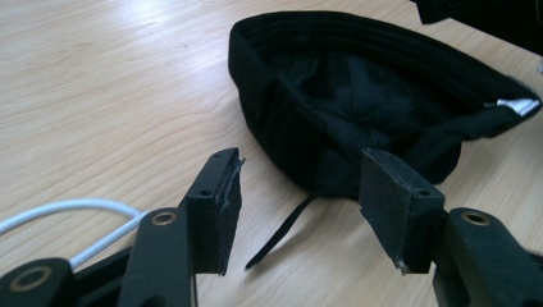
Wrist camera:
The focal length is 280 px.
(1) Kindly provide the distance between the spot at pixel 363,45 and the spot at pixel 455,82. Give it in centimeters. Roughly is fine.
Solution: ~8 cm
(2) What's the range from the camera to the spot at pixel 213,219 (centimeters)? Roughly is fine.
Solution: Somewhere near 7 cm.
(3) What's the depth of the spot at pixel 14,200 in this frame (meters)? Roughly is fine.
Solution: It's 0.18 m away.
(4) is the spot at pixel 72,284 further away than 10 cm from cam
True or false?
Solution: false
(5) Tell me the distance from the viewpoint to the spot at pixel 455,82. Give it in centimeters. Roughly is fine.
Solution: The depth is 22 cm.
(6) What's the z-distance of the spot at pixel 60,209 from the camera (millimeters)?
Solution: 172 mm or so.
